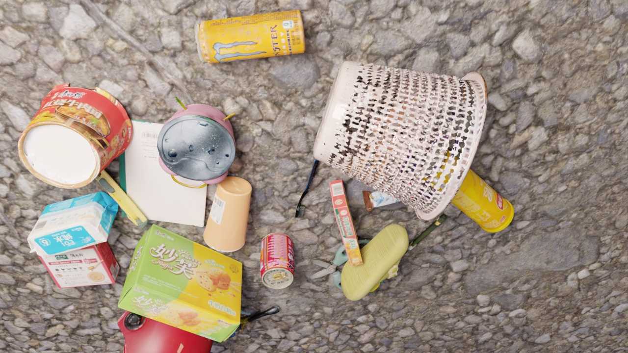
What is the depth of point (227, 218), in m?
0.771
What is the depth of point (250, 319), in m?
1.034
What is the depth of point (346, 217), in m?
0.831
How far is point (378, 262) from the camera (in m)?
0.852
